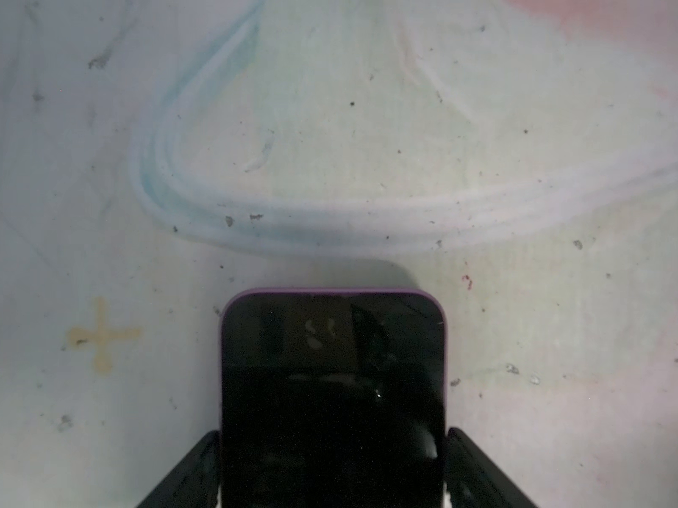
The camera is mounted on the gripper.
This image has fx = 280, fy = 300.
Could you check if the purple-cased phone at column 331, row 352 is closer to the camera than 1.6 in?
no

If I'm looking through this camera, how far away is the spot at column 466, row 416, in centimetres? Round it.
10

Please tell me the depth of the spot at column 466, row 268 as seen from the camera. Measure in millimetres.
103

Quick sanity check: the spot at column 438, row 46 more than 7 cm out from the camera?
yes

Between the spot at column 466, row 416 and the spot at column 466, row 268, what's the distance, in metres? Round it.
0.05

